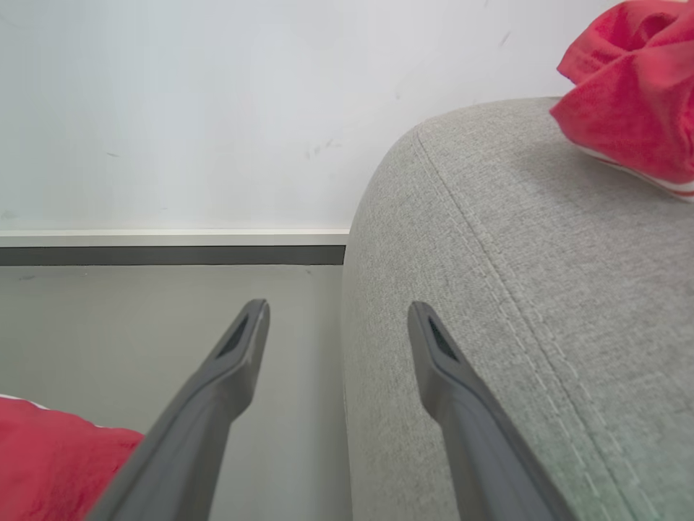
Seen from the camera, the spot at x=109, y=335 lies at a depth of 48.3 cm.
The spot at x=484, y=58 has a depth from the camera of 45.3 cm.
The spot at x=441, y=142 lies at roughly 21.4 cm from the camera.
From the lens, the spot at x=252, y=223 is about 57.7 cm away.
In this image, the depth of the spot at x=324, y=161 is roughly 52.2 cm.
